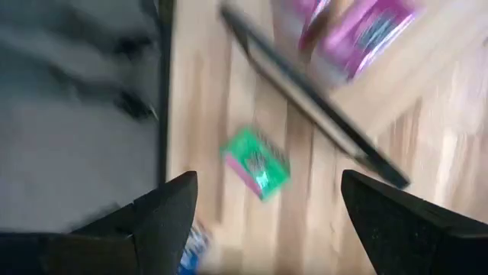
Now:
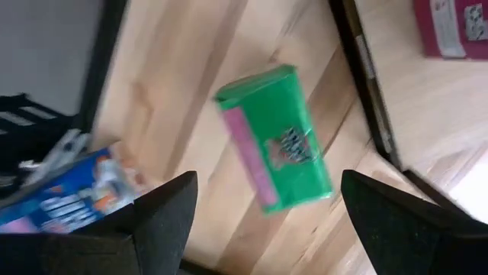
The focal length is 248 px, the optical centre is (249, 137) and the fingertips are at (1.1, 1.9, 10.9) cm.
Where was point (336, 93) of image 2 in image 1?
[299, 128]
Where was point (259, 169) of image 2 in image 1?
[252, 182]
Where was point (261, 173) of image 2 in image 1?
[254, 184]
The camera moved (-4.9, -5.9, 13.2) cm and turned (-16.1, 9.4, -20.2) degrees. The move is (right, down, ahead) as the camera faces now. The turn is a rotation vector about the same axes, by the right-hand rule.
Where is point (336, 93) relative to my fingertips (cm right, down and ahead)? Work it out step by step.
Match in image 1: (299, 128)
Lens distortion: small
With the camera's turn undone = (299, 128) rotated by (16.1, -9.4, 20.2) degrees = (272, 69)
Disparity in x = 272 − 336 = -64 px
Pixels from centre = 272 − 249 = 23 px
Depth = (focal length × move right − pixels from centre × move ahead) ÷ disparity = (248 × (-4.9) − 23 × 13.2) ÷ (-64) = (-1215.2 − 303.6) ÷ (-64) = -1518.8 ÷ (-64) = 23.7 cm
Right of the camera = (x − centre x) × depth ÷ focal length = (336 − 249) × 23.7 ÷ 248 = 8.3 cm
Down from the camera = (y − centre y) × depth ÷ focal length = (93 − 137) × 23.7 ÷ 248 = -4.2 cm
From the fingertips = (right, down, depth) − fingertips = (8.3, -4.2, 23.7) − (1.1, 1.9, 10.9) = (7.2, -6.1, 12.8) cm
Would closing now pinch that exact spot? no
